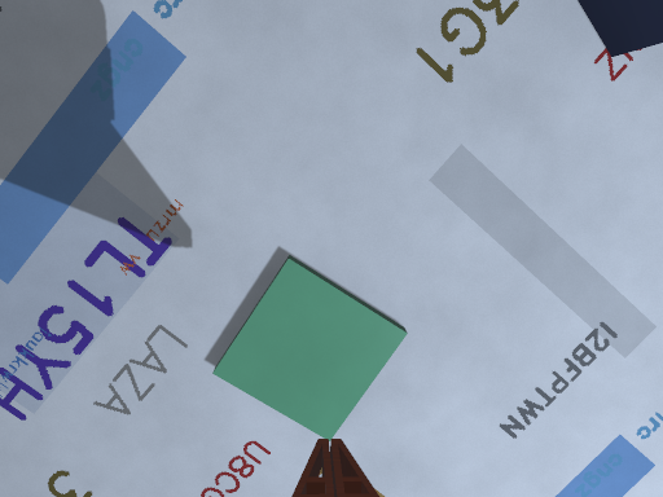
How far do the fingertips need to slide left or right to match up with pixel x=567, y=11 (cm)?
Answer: Right: 11.8 centimetres.
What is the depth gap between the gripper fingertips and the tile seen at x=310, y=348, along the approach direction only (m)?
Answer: Around 0.094 metres.
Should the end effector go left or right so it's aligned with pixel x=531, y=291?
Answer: Right.
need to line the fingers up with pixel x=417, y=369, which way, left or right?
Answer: Right.
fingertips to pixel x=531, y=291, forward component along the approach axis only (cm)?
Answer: Around 10.2 centimetres.
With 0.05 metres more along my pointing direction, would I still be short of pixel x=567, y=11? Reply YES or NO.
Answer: YES.
